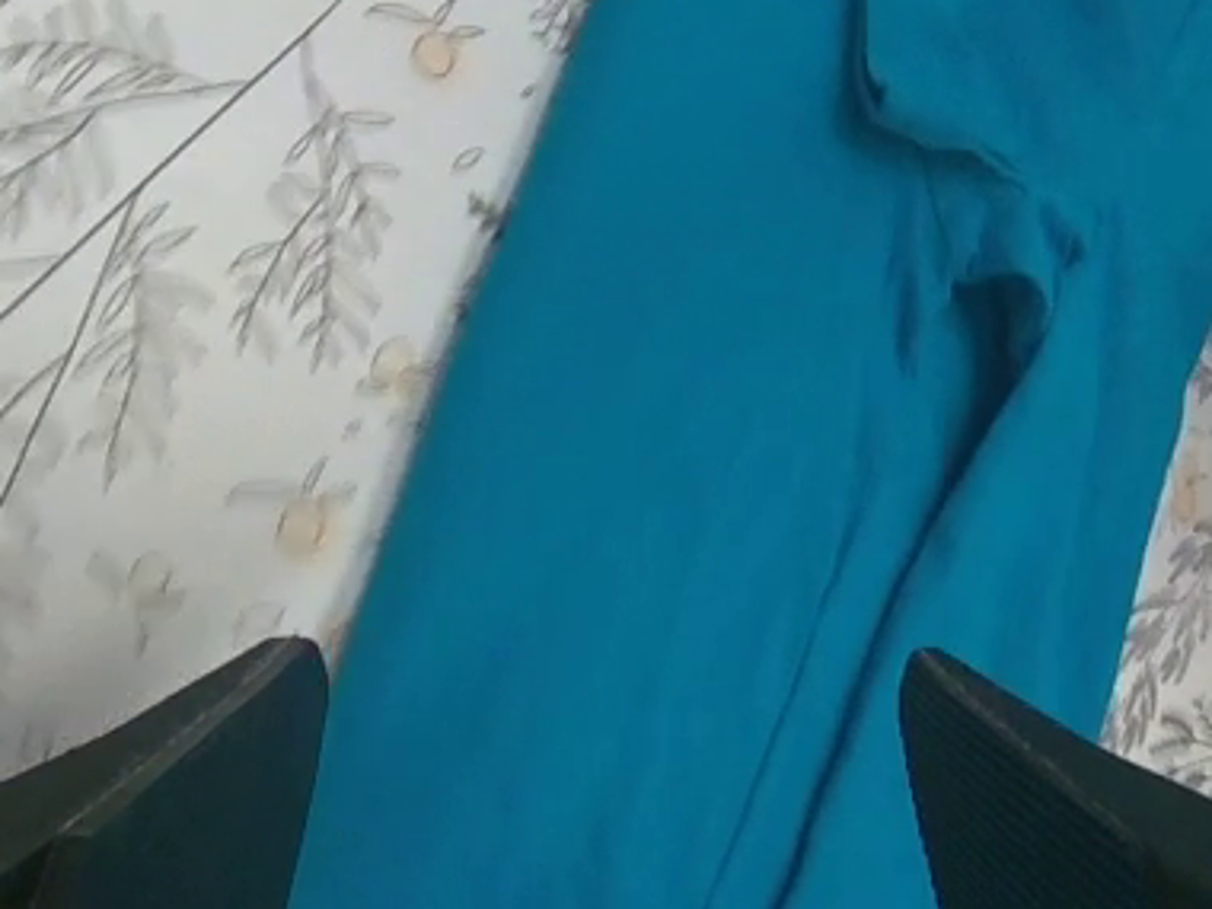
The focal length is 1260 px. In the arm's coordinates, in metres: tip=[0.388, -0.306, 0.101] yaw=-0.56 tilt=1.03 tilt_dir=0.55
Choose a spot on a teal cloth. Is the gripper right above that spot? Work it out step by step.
Teal cloth: at (811, 397)
Spot straight below the gripper: (321, 622)
Gap right in the image ≈ 0.110 m
Gap up in the image ≈ 0.045 m
Image right, in the arm's axes = (cos(yaw), sin(yaw)) = (cos(-0.56), sin(-0.56)) = (0.847, -0.531)
Image up, in the arm's axes = (-sin(yaw), cos(yaw)) = (0.531, 0.847)
Move = gap right · image right + gap up · image up = 0.110 · (0.847, -0.531) + 0.045 · (0.531, 0.847) = (0.117, -0.020) m
Target = tip + move = (0.388, -0.306) + (0.117, -0.020) = (0.505, -0.326) m
Distance to move = √(0.117² + (-0.020)²) = 0.119 m
Lined up (within 0.02 m)? 0.119 ≥ 0.02, so no
